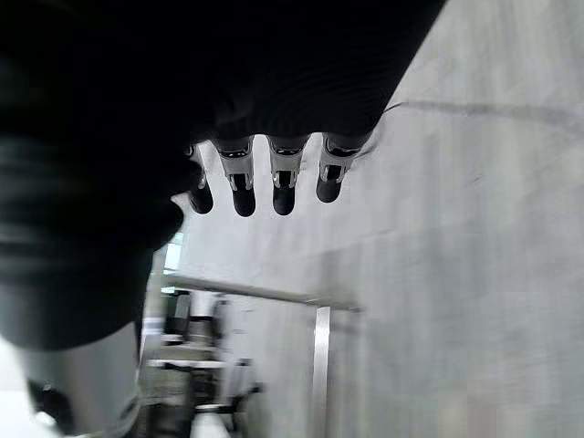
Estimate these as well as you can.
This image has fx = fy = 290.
Query: Check: the surface at [555, 186] nearer than 40 cm to camera?
Result: no
Query: Check: the surface at [446, 335] nearer than 30 cm to camera?
Result: no
Query: Check: the surface at [444, 402] nearer than 200 cm to camera?
Result: yes
